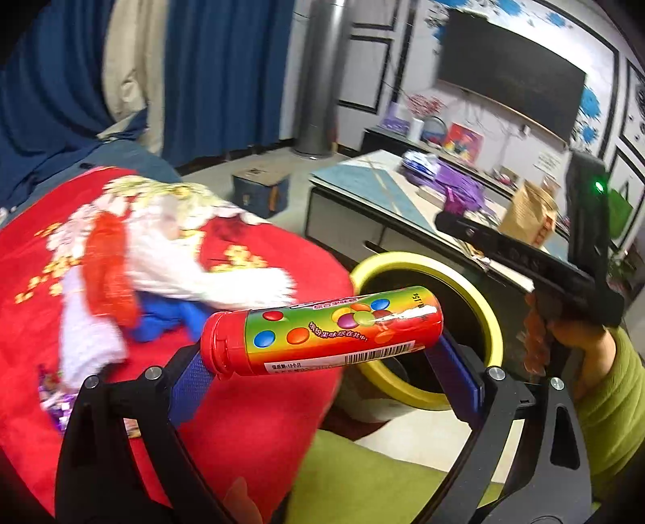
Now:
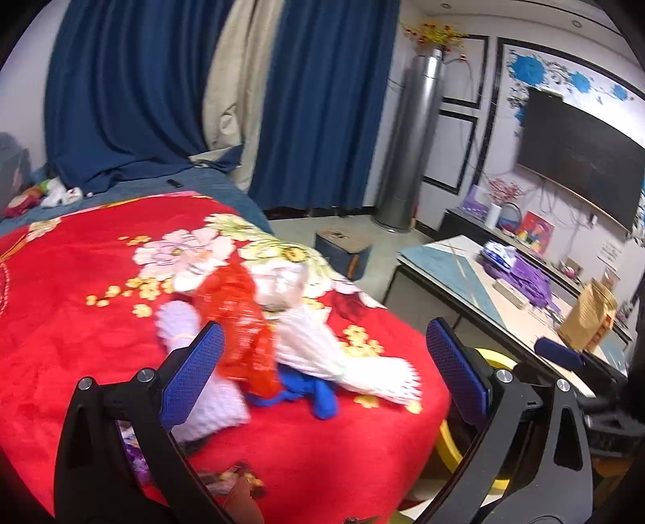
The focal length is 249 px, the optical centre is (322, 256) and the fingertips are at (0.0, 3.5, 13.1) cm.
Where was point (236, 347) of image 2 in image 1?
[93, 284]
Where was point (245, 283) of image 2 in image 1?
[113, 228]
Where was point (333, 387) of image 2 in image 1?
[203, 308]
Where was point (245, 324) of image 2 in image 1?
[97, 259]
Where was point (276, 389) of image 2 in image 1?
[134, 314]
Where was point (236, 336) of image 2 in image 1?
[92, 272]
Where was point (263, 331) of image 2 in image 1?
[112, 262]
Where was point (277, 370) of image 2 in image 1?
[136, 298]
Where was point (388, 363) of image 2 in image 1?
[257, 273]
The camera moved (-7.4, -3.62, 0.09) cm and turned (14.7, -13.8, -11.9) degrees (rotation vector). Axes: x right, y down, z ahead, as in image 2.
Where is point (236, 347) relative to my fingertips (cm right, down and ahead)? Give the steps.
Match in image 1: (93, 284)
Lens distortion: too large to triangulate
Estimated depth ≈ 14.2 cm
Right of the camera ≈ -5.4 cm
Down from the camera ≈ 5.7 cm
From the fingertips = (right, down, depth) − fingertips = (-5.4, 5.7, 14.2) − (0.0, 3.5, 13.1) = (-5.4, 2.2, 1.1) cm
Is that point where the fingertips would close? no
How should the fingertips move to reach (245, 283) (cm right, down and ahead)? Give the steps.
Match in image 1: (113, 228)
Lens distortion: too large to triangulate
Estimated depth ≈ 19.8 cm
Right of the camera ≈ -6.4 cm
Down from the camera ≈ 2.2 cm
From the fingertips = (right, down, depth) − fingertips = (-6.4, 2.2, 19.8) − (0.0, 3.5, 13.1) = (-6.4, -1.3, 6.7) cm
Is that point where the fingertips would close? no
